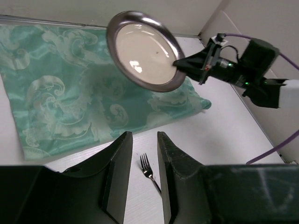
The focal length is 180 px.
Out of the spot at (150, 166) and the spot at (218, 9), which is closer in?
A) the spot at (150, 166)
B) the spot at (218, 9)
A
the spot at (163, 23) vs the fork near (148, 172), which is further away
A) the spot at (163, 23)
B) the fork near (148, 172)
A
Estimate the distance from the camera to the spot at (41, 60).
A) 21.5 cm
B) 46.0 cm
B
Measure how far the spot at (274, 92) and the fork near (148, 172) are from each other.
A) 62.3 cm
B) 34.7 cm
B
